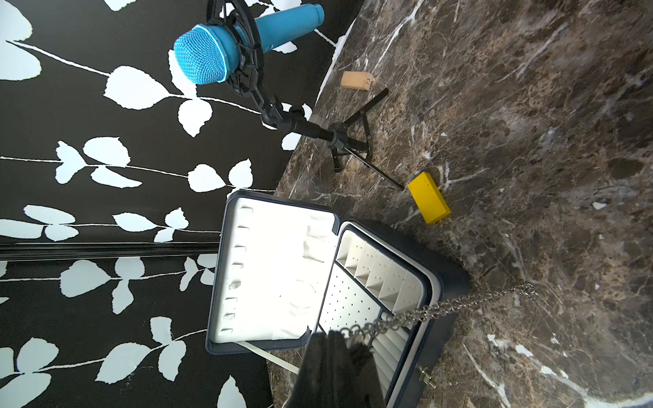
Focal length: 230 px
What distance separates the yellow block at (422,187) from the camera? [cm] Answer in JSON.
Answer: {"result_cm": 30}
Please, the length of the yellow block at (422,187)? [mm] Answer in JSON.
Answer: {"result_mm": 61}
